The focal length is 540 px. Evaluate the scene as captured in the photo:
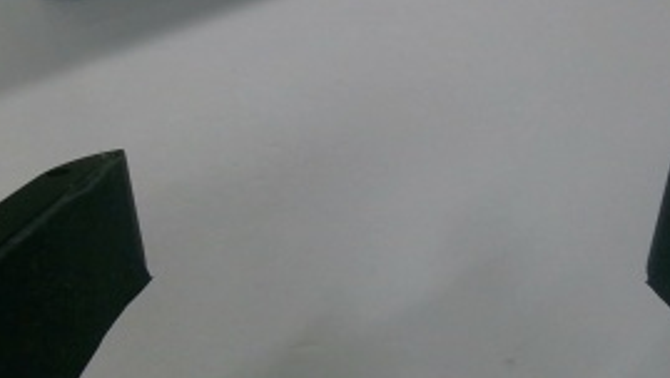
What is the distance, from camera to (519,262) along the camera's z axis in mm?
157

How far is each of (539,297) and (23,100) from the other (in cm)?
17.9

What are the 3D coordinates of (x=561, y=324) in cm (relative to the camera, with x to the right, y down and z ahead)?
(6.2, 3.7, 14.5)

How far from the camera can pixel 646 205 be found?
0.560 ft

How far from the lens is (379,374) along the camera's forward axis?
13.6cm

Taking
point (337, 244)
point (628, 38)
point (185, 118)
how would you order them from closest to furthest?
point (337, 244) < point (185, 118) < point (628, 38)

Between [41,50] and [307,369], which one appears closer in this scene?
[307,369]

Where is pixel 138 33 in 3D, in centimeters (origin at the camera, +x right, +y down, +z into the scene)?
(-7.6, -6.0, 21.2)

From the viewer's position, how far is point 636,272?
0.510 feet

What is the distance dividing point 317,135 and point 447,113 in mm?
48

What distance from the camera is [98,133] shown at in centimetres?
18.1

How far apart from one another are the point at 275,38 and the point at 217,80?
0.031 m

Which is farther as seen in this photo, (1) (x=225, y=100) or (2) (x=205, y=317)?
(1) (x=225, y=100)

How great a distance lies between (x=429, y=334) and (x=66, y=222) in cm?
9.8

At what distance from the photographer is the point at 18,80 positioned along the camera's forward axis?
0.194 metres

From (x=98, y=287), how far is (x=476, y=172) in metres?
0.127

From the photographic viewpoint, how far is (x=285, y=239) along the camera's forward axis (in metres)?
0.159

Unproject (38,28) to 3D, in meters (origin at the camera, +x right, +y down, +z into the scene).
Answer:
(-0.113, -0.062, 0.211)

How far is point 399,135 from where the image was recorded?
185 mm

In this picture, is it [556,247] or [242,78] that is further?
[242,78]

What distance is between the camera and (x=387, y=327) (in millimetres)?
144

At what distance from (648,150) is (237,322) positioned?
0.494 ft

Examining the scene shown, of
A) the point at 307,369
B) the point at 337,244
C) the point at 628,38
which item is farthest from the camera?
the point at 628,38
